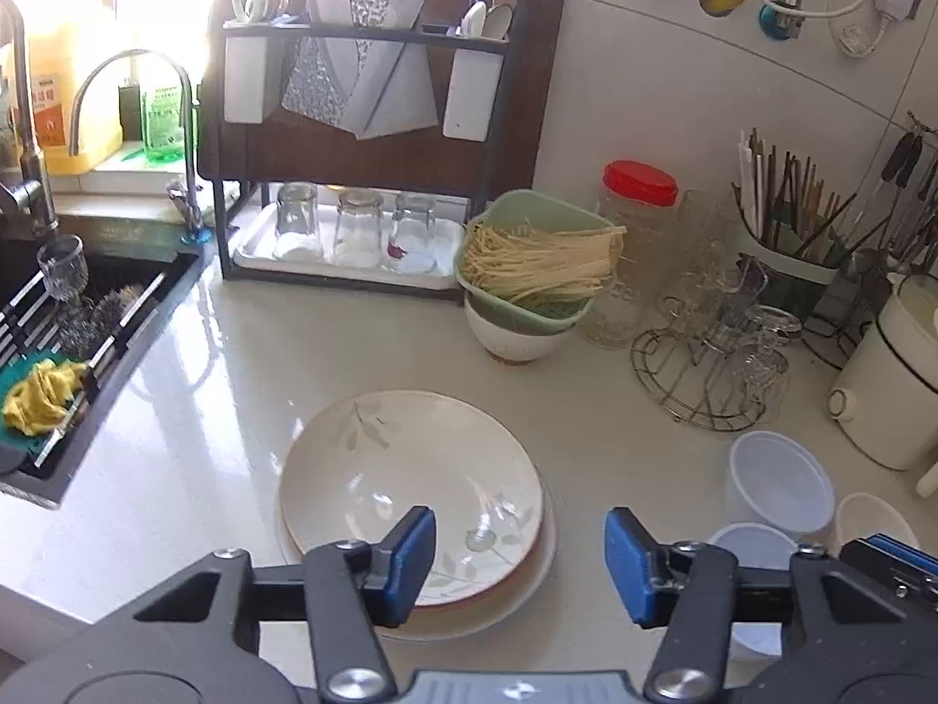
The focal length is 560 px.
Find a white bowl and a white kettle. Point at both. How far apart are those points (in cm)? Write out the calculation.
White bowl: at (507, 345), depth ≈ 52.1 cm
White kettle: at (922, 365), depth ≈ 50.3 cm
Offset across the image ≈ 46.2 cm
Depth offset = 52.1 - 50.3 = 1.8 cm
Straight-line distance = √(offset across the image² + depth offset²) = √(46.2² + 1.8²) = 46.2 cm
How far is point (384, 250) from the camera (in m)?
0.635
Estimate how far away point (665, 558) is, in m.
0.106
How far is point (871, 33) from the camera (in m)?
0.498
